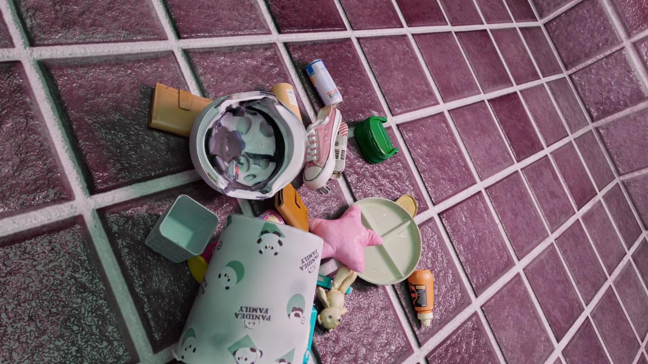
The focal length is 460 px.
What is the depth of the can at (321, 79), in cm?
129.0
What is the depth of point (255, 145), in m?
0.923
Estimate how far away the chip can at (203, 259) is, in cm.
96.4
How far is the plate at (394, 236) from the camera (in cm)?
119.1
